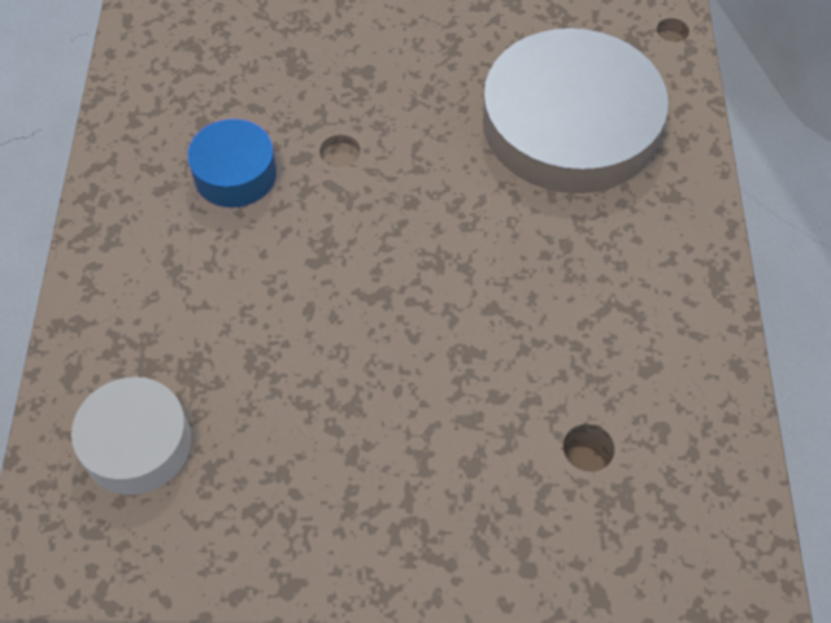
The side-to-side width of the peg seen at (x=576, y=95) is 40 millimeters.
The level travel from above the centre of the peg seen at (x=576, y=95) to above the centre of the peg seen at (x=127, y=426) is 119 millimeters.
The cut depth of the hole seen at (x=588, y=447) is 11 millimeters.
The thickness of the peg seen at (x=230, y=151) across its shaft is 18 millimeters.
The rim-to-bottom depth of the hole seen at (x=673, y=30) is 4 millimeters.
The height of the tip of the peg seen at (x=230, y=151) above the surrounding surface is 8 millimeters.
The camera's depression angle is 60 degrees.
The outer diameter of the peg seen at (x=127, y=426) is 21 millimeters.
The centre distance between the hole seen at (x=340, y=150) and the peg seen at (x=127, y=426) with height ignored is 80 millimeters.
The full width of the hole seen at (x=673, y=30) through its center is 8 millimeters.
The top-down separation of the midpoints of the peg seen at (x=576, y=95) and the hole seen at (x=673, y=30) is 39 millimeters.
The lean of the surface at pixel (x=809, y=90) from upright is 0 degrees.
